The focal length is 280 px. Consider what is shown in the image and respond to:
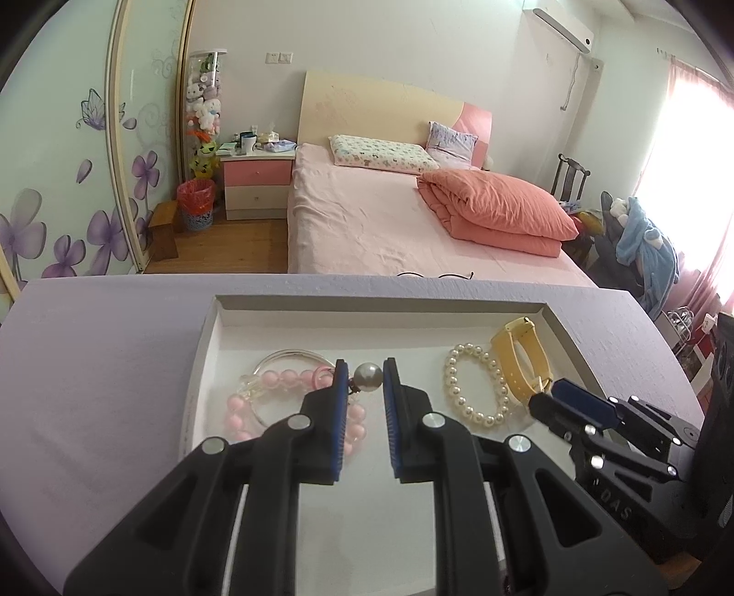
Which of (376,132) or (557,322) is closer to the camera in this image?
(557,322)

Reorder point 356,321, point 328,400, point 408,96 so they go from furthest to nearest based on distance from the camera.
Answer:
point 408,96 → point 356,321 → point 328,400

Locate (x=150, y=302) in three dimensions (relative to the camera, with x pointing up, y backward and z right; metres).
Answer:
(-0.003, -0.209, -0.203)

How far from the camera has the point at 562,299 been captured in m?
0.35

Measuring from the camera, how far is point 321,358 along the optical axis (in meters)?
0.20

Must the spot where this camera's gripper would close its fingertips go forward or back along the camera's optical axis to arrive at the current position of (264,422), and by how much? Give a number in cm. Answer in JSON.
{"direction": "forward", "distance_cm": 2.7}

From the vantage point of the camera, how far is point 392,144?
171.3cm

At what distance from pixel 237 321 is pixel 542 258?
1343 mm

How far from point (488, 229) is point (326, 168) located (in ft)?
2.97

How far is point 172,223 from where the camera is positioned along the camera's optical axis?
4.008ft

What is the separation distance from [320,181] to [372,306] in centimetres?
120.4

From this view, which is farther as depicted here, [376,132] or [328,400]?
[376,132]

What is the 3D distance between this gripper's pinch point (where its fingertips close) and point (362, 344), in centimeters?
9.1

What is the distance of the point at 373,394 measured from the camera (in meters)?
0.19

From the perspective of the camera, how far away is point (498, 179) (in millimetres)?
1109

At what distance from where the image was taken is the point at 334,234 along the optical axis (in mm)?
923

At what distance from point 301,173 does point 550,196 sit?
50.70 inches

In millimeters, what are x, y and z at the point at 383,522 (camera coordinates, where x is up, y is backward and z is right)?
(-131, -127, 10)

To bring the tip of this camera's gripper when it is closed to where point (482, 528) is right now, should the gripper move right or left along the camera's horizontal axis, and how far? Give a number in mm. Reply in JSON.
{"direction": "right", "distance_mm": 22}

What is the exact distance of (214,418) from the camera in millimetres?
152

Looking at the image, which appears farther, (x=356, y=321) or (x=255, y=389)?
(x=356, y=321)

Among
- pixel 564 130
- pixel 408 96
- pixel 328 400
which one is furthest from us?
pixel 564 130

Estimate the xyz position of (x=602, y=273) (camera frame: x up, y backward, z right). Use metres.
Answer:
(0.186, -1.515, 1.729)

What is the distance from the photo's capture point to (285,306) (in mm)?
210

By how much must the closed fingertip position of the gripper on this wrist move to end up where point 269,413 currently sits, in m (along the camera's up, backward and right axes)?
(-0.039, -0.033, -0.062)

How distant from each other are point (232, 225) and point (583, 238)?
2572 millimetres

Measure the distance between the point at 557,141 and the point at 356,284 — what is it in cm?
309.4
